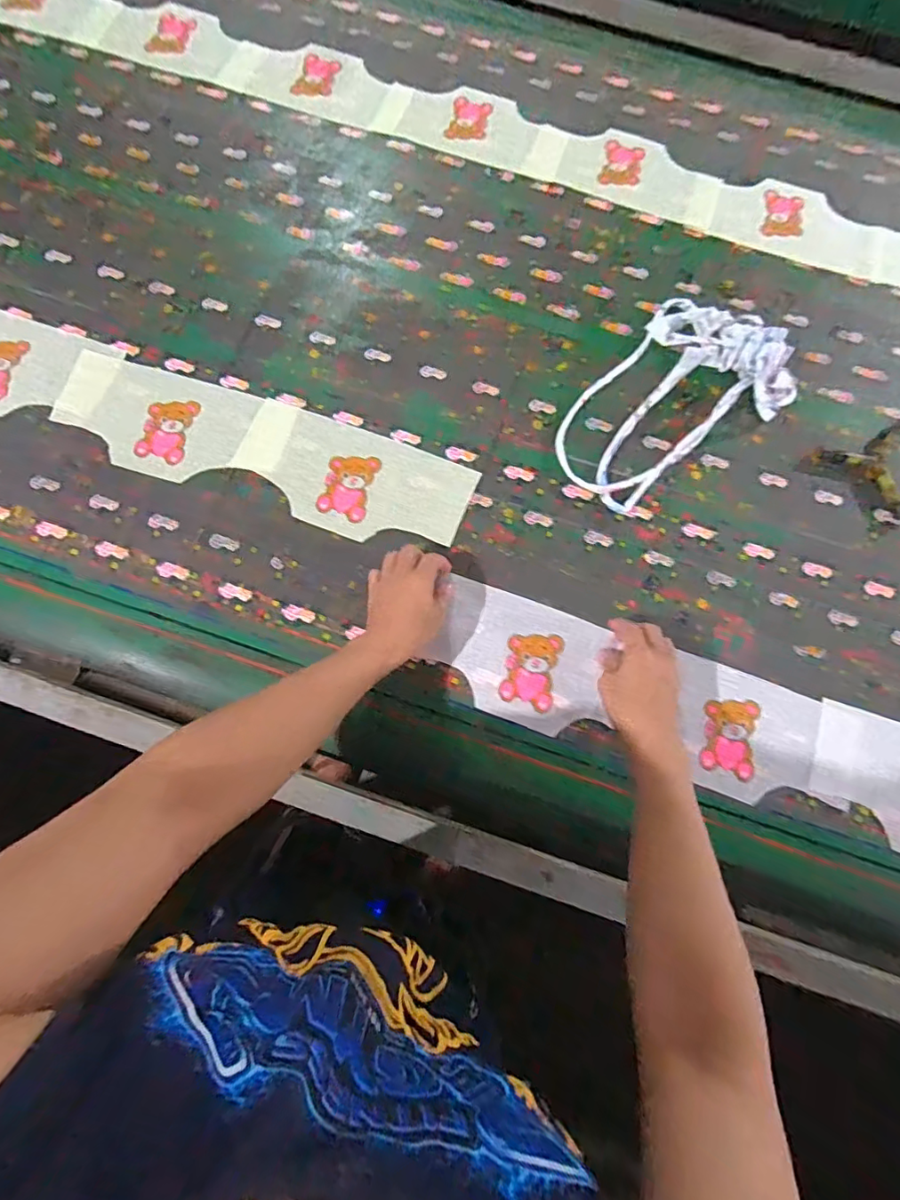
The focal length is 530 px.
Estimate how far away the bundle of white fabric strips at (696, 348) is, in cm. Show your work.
Endpoints: (564, 474), (786, 330)
True size ~ 33.8 cm
Apparent size = sqrt((786 - 564)**2 + (474 - 330)**2) = 265 px
Depth = focal length * true size / apparent size = 530 * 33.8 / 265 = 67.6 cm
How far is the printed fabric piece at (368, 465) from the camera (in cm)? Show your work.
Endpoints: (240, 441), (462, 519)
True size ~ 28.9 cm
Apparent size = sqrt((462 - 240)**2 + (519 - 441)**2) = 235 px
Depth = focal length * true size / apparent size = 530 * 28.9 / 235 = 65.2 cm
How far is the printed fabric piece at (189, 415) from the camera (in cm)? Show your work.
Endpoints: (58, 396), (282, 459)
True size ~ 29.4 cm
Apparent size = sqrt((282 - 58)**2 + (459 - 396)**2) = 233 px
Depth = focal length * true size / apparent size = 530 * 29.4 / 233 = 66.9 cm
